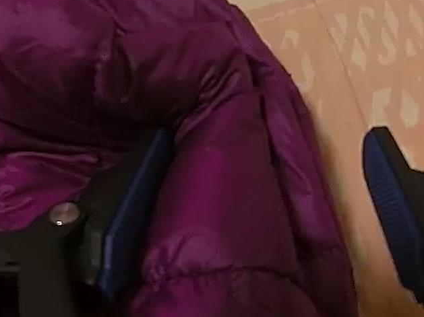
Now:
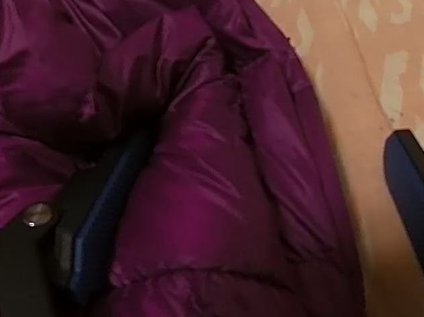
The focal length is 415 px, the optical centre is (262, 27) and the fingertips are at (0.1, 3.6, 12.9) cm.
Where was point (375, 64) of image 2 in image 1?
[365, 98]
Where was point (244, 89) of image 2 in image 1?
[265, 100]
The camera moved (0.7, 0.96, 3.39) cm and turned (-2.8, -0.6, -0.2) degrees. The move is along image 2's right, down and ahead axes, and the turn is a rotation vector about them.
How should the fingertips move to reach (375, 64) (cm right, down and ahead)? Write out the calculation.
In image 1: (365, 98)
Lens distortion: too large to triangulate
Depth ~ 13.4 cm
Right of the camera ~ 3.8 cm
Down from the camera ~ 1.3 cm
From the fingertips = (right, down, depth) - fingertips = (3.8, 1.3, 13.4) - (0.1, 3.6, 12.9) = (3.7, -2.3, 0.5) cm
Between the fingers? no
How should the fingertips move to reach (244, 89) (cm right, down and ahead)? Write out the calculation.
In image 1: (265, 100)
Lens distortion: small
With the camera's turn undone = (265, 100) rotated by (2.8, 0.6, 0.2) degrees = (269, 79)
Disparity in x = 269 - 244 = 25 px
Pixels from centre = 269 - 262 = 7 px
Depth = (focal length * move right - pixels from centre * move ahead) / disparity = (415 * 0.7 - 7 * 3.39) / 25 = (290.5 - 23.73) / 25 = 266.77 / 25 = 10.7 cm
Right of the camera = (x - centre x) * depth / focal length = (244 - 262) * 10.7 / 415 = -0.5 cm
Down from the camera = (y - centre y) * depth / focal length = (89 - 27) * 10.7 / 415 = 1.6 cm
From the fingertips = (right, down, depth) - fingertips = (-0.5, 1.6, 10.7) - (0.1, 3.6, 12.9) = (-0.6, -2.0, -2.2) cm
Between the fingers? no
